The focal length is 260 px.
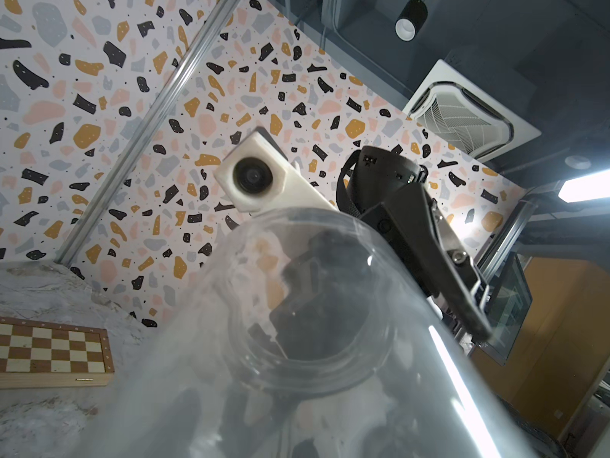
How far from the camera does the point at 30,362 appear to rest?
0.394 m

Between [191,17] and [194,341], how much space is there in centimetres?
88.2

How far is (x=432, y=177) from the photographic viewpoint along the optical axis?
780mm

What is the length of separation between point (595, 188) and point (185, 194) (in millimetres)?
989

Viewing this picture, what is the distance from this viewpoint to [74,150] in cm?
61.3

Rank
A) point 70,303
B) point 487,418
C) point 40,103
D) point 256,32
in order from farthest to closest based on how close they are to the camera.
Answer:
point 256,32, point 70,303, point 40,103, point 487,418

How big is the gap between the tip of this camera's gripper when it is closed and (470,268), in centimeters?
10.2

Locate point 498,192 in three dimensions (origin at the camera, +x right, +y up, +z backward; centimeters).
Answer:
(58.0, 10.1, -76.3)

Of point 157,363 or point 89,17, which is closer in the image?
point 157,363

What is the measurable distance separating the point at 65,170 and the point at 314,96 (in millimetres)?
667

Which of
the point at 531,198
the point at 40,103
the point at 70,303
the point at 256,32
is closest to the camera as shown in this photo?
the point at 40,103

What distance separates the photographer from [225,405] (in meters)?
0.059

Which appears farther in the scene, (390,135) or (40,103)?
(390,135)

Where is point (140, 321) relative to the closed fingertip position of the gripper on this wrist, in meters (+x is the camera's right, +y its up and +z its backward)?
(-0.480, -0.201, -0.651)

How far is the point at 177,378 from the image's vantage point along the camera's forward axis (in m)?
0.061

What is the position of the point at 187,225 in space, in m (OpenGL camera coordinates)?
(-0.348, 0.007, -0.760)

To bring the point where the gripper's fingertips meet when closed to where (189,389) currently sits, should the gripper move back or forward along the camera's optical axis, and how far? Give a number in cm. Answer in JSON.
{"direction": "back", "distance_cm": 3.3}

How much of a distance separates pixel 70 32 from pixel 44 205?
36.2 centimetres

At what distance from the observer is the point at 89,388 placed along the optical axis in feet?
1.466

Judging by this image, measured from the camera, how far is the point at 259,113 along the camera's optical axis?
784mm

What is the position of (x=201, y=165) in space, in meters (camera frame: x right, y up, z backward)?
(-0.307, 0.175, -0.771)

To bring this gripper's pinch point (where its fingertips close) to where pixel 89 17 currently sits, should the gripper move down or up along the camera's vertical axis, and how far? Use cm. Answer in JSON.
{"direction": "up", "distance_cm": 43.1}

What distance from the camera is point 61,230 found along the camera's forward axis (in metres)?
0.687

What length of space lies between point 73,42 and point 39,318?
0.506 metres

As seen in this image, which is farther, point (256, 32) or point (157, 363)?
point (256, 32)

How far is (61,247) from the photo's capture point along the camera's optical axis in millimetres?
714

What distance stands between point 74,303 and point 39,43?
1.608ft
